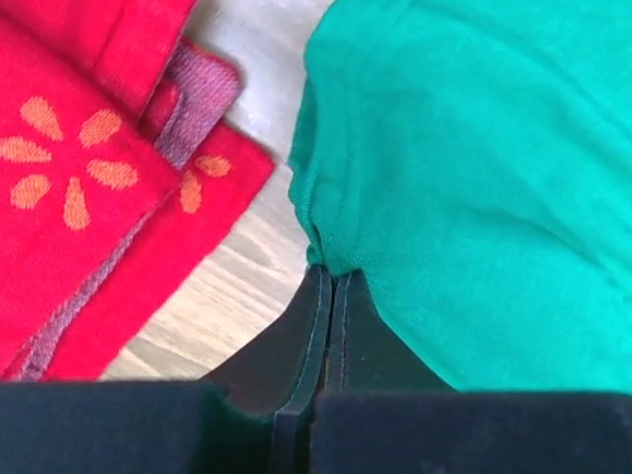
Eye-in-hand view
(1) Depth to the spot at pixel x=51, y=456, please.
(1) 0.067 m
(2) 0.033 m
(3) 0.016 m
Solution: (2)
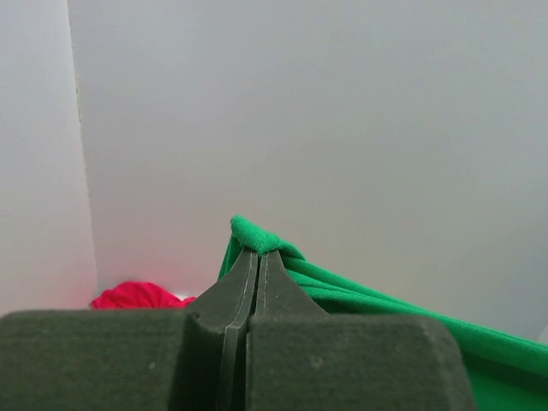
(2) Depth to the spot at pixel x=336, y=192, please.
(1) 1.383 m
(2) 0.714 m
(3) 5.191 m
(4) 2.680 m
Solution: (2)
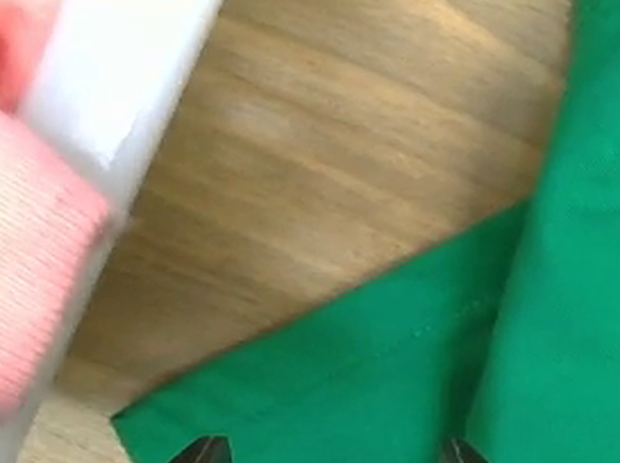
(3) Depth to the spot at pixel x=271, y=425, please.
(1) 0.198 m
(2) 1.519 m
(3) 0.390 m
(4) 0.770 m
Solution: (1)
